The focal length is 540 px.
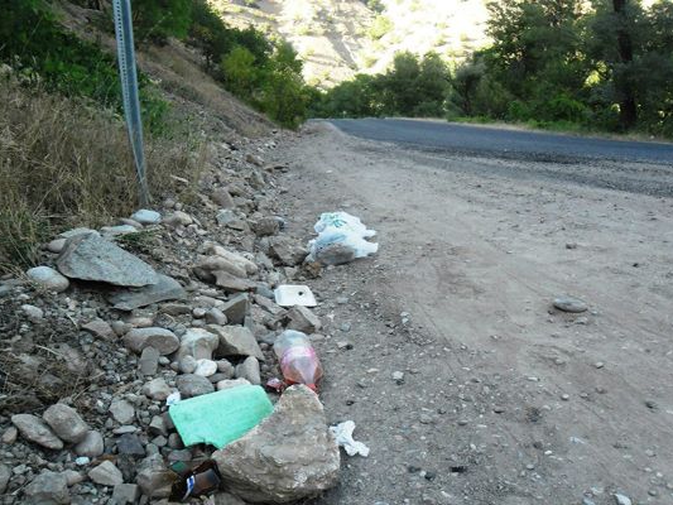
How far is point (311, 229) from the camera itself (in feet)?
17.2

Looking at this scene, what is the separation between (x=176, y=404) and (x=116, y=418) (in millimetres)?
235

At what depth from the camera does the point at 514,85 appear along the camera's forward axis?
30.4 meters

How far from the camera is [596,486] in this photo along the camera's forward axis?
1944 millimetres

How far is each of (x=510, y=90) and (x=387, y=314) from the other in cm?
3021

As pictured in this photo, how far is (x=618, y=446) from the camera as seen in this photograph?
2.11 metres

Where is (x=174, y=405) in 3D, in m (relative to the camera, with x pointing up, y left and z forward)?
(-0.65, 0.68, 2.30)

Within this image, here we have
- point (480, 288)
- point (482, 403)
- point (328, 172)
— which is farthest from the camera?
point (328, 172)

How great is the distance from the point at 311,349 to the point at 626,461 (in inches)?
60.6

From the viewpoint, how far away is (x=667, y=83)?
53.1 ft

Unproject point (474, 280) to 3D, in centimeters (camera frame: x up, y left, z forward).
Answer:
(-19, -95, 368)

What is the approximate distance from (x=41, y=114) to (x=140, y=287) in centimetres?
149

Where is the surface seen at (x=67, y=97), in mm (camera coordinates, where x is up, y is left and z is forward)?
(1299, 2256, 4581)

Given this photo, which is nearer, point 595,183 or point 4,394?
point 4,394

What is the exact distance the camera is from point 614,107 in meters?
18.5

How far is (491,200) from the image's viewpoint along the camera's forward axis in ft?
19.1

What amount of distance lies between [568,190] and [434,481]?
192 inches

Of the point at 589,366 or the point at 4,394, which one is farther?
the point at 589,366

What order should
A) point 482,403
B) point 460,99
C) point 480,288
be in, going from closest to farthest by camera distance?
1. point 482,403
2. point 480,288
3. point 460,99

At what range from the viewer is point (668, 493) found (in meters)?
1.89

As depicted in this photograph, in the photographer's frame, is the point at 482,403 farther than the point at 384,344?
No

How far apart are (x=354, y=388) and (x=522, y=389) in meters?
0.80

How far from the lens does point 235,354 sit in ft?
9.14
